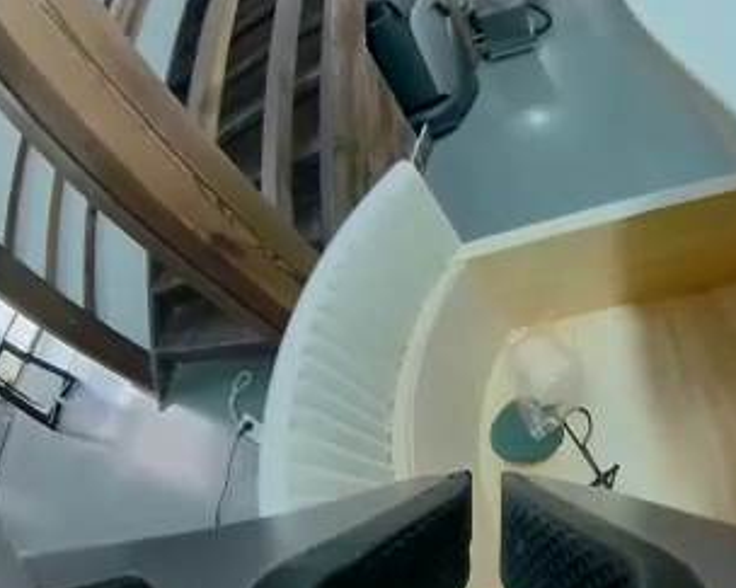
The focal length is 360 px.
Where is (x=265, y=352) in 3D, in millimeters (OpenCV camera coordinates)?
(-383, 210, 1393)

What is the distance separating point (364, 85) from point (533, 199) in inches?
29.62

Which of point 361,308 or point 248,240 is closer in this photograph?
point 361,308

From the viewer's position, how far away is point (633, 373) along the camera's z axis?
0.22 meters

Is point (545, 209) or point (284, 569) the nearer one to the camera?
point (284, 569)

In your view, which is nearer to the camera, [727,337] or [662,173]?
[727,337]

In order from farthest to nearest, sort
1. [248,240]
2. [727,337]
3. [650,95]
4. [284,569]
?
1. [650,95]
2. [248,240]
3. [727,337]
4. [284,569]

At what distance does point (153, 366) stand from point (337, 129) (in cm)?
142.6

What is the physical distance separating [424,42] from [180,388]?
1.92 meters

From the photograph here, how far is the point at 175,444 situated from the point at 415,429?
171.3 cm

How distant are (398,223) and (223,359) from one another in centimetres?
152.1

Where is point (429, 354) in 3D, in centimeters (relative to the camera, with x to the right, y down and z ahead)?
(3.8, 3.9, 23.0)

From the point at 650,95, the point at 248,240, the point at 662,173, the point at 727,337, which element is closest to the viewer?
the point at 727,337

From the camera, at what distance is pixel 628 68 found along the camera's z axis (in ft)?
4.24

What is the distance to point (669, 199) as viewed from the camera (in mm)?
173

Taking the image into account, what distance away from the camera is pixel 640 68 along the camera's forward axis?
124.6 centimetres

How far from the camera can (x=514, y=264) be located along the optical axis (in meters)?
0.24

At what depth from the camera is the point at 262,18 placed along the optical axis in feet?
4.76

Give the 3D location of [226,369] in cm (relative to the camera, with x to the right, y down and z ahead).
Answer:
(-59.8, 30.4, 156.0)

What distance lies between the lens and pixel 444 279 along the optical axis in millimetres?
251

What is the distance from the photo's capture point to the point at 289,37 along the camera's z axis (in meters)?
0.85

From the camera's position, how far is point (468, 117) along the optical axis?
1696 mm

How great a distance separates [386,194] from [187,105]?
26.05 inches
